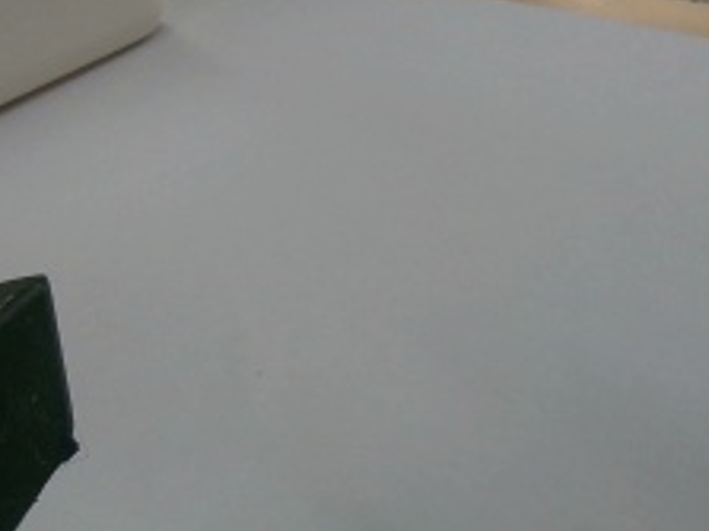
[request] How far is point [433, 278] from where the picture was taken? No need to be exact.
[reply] 10 in
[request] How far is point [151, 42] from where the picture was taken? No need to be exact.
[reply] 18 in
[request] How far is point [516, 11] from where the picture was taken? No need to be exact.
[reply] 17 in
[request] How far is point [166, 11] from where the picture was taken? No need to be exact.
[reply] 19 in
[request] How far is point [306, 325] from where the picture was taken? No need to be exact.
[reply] 9 in
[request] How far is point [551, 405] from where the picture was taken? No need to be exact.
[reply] 8 in
